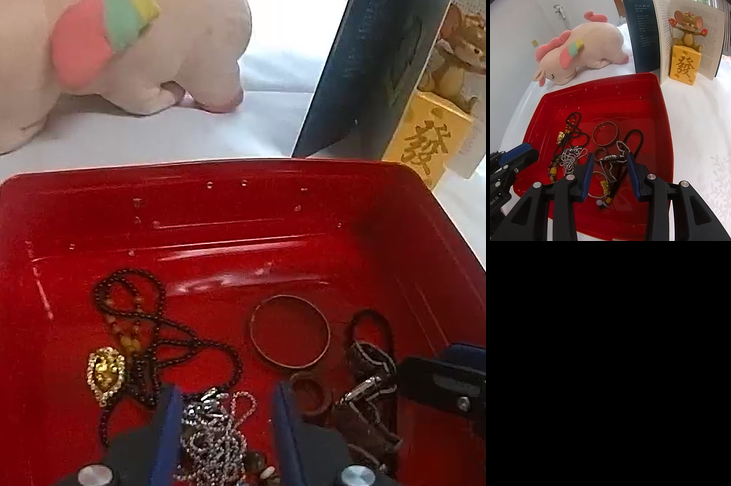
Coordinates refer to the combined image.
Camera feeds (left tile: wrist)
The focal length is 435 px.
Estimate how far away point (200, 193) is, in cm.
24.2
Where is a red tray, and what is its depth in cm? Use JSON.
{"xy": [194, 223], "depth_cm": 25.8}
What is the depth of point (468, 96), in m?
0.312
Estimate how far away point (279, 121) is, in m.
0.386
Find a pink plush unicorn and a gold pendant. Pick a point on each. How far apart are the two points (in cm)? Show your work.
Pink plush unicorn: pixel (81, 40), depth ≈ 22.9 cm
Gold pendant: pixel (106, 372), depth ≈ 21.0 cm
Difference across the image ≈ 20.1 cm
Depth difference = 22.9 - 21.0 = 1.9 cm
Total distance = √(difference across the image² + depth difference²) = √(20.1² + 1.9²) = 20.2 cm
